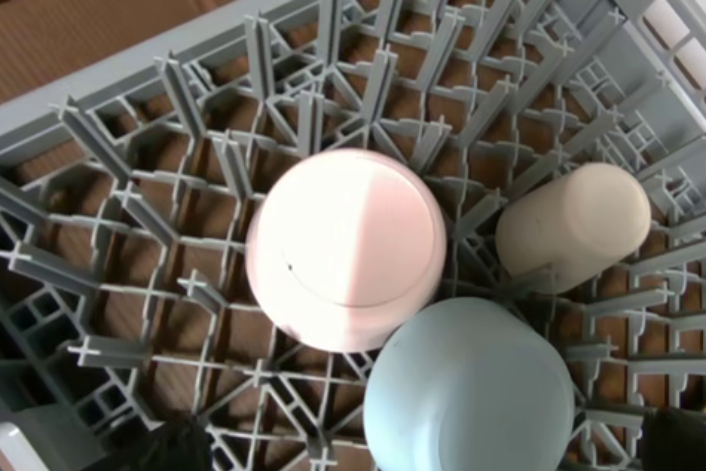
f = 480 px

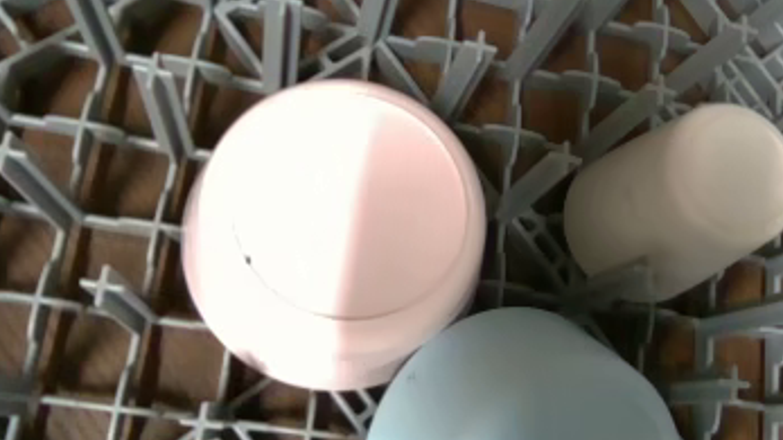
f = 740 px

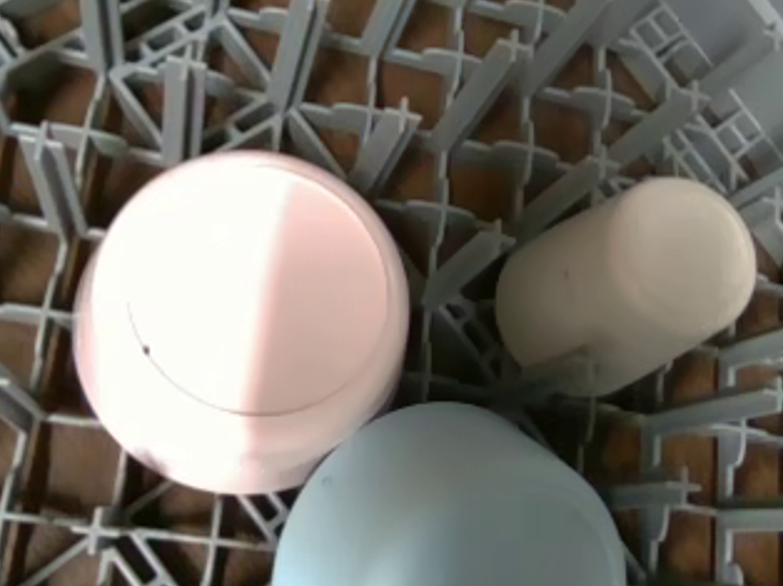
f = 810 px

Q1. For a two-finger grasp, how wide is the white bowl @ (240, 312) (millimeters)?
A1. 110

